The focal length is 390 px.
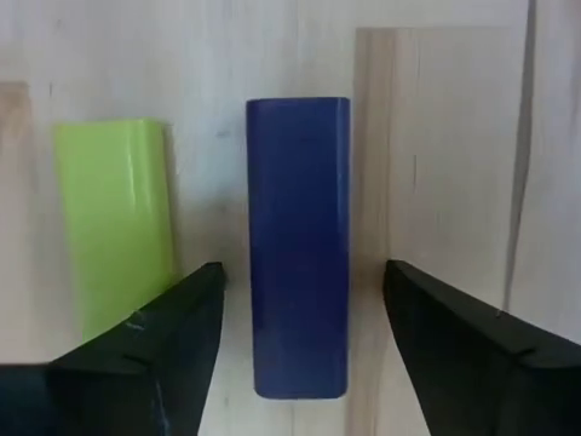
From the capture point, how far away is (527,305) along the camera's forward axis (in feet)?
0.37

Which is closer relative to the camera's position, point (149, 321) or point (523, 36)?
point (149, 321)

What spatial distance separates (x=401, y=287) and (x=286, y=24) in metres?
0.07

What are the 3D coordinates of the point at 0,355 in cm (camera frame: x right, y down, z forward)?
(-8.6, 4.1, 11.3)

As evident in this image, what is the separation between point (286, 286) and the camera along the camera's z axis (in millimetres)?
95

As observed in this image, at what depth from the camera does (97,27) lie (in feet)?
0.33

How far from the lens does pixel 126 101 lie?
0.10 metres

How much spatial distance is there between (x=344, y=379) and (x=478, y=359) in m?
0.04

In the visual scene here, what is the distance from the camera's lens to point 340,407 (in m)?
0.12

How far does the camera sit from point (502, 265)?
0.364 ft

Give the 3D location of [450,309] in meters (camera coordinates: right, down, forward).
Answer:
(0.031, 0.018, 0.078)

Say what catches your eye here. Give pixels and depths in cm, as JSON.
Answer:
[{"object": "purple block", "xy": [298, 242], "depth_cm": 9.3}, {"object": "yellow-green block", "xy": [118, 218], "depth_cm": 9.4}]

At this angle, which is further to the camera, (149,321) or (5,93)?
(5,93)

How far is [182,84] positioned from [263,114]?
2.9 cm

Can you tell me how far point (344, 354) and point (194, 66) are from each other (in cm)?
8.3

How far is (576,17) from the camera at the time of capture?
0.10 metres

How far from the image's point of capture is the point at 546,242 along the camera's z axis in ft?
0.36

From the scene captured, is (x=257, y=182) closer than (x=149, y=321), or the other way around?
(x=149, y=321)
